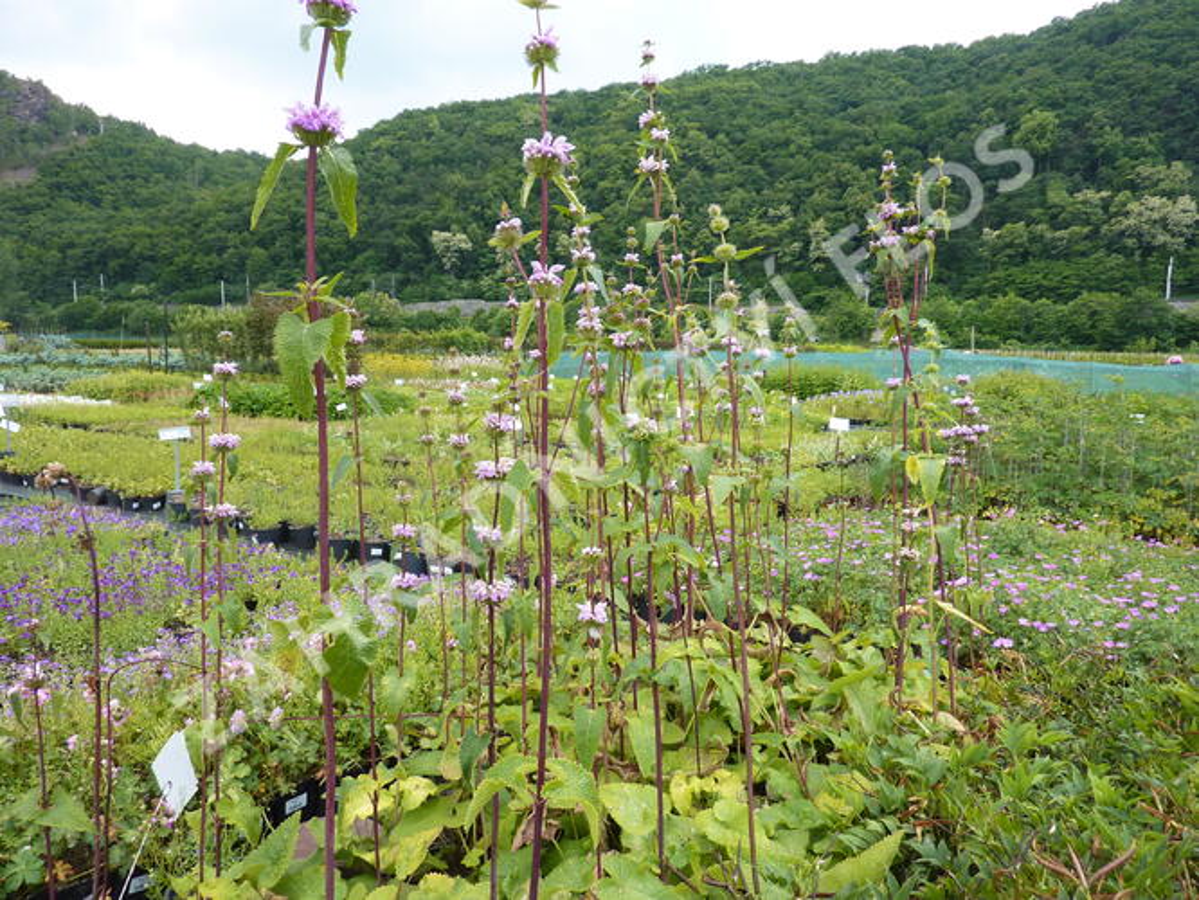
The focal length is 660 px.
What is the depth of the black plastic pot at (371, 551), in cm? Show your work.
Endpoints: (355, 552), (391, 550)
Physical size ≈ 28.4 cm
Size in the image = √((391 - 355)² + (552 - 550)²) = 36 px
Distance from the camera = focal length × physical size / size in the image = 660 × 28.4 / 36 = 520.7 cm
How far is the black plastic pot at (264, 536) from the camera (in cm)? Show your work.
Endpoints: (247, 536), (285, 531)
Physical size ≈ 34.5 cm
Size in the image = √((285 - 247)² + (536 - 531)²) = 38 px
Distance from the camera = focal length × physical size / size in the image = 660 × 34.5 / 38 = 599.2 cm
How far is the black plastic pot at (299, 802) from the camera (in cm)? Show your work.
Endpoints: (265, 811), (324, 794)
Physical size ≈ 21.0 cm
Size in the image = √((324 - 265)² + (811 - 794)²) = 61 px
Distance from the camera = focal length × physical size / size in the image = 660 × 21.0 / 61 = 227.2 cm
